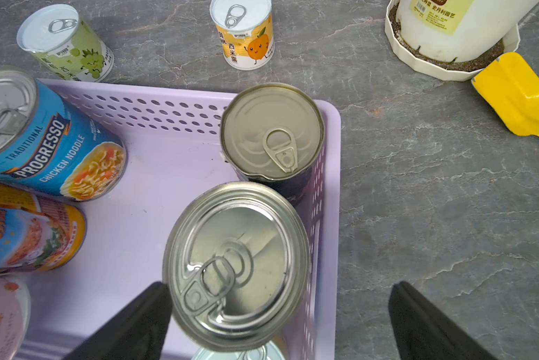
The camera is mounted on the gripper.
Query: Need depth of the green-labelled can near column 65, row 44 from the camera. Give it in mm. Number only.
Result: 280
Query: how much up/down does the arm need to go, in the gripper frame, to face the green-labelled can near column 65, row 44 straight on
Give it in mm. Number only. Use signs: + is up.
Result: +82
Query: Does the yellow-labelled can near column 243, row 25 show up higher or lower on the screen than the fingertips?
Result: higher
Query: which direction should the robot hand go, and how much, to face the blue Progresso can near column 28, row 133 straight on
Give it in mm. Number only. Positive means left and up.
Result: +196, +26
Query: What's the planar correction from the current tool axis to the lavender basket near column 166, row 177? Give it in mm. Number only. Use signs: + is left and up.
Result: +133, -48
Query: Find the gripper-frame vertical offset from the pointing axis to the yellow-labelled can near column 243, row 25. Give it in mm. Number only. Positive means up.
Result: +100
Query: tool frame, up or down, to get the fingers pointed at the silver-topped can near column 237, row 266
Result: down
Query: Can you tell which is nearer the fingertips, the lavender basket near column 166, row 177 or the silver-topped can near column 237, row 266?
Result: silver-topped can
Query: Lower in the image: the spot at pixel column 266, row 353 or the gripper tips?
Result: the spot at pixel column 266, row 353
